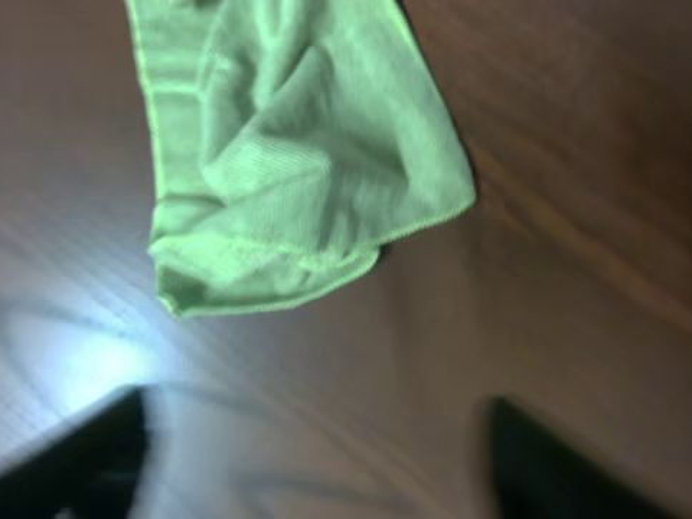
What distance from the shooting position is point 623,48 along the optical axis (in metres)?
0.295

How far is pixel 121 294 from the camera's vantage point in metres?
0.284

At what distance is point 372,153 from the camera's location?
0.287 metres

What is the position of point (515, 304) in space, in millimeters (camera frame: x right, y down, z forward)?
(103, 28, 294)

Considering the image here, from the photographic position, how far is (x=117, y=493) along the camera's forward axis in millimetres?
78

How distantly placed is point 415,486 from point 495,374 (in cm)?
8.5

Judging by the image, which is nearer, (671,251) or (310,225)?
(310,225)

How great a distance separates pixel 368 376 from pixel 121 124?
219 mm

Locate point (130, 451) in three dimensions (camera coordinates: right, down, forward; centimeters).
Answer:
(-3.6, 3.2, 7.6)

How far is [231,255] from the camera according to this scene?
0.910ft

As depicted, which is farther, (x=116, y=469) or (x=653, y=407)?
(x=653, y=407)

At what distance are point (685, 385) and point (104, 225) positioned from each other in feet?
1.222

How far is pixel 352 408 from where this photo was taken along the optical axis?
0.290 metres

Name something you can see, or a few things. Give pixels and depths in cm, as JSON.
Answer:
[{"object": "cloth", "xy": [293, 160], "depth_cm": 28.4}]

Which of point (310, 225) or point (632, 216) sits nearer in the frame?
point (310, 225)

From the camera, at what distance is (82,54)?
281 millimetres

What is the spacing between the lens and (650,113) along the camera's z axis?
0.296 metres

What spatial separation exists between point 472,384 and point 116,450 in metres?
0.254
